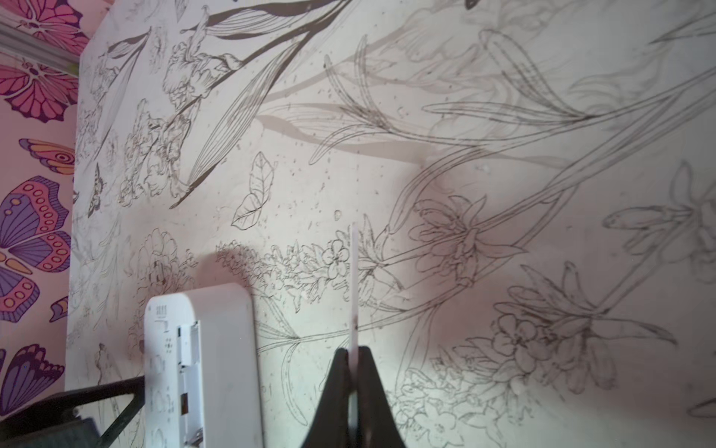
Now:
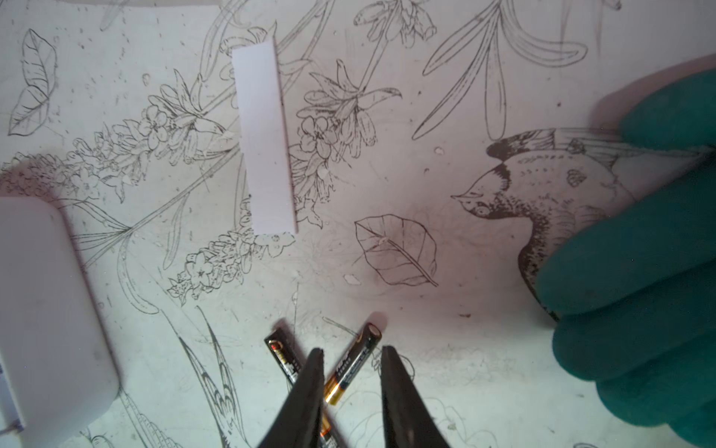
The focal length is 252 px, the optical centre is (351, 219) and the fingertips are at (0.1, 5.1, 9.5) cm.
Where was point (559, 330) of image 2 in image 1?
out of view
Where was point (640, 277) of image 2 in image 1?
out of view
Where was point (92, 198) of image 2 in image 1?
[275, 298]
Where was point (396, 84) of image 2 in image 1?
[669, 326]
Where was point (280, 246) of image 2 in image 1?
[444, 441]
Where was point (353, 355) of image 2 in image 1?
out of view
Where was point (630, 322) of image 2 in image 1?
out of view
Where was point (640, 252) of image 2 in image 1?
out of view
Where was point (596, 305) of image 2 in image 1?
out of view
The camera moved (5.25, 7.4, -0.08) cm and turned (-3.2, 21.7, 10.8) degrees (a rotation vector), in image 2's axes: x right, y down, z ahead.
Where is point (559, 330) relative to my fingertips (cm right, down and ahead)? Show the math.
Match in image 1: out of view, so can't triangulate
Depth ≈ 11.0 cm
Right of the camera ≈ 9.1 cm
Down from the camera ≈ 4.5 cm
Offset = (right, down, depth) − fingertips = (9.1, 4.5, 11.0) − (0.1, 5.1, 9.5) = (9.0, -0.6, 1.5) cm
If I closed now, would that point be between the fingertips? no
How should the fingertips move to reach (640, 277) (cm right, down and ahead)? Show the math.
Match in image 1: out of view, so can't triangulate
Depth ≈ 9.4 cm
Right of the camera ≈ 10.8 cm
Down from the camera ≈ 2.0 cm
Offset = (right, down, depth) − fingertips = (10.8, 2.0, 9.4) − (0.1, 5.1, 9.5) = (10.7, -3.1, -0.1) cm
If I closed now, would that point be between the fingertips? no
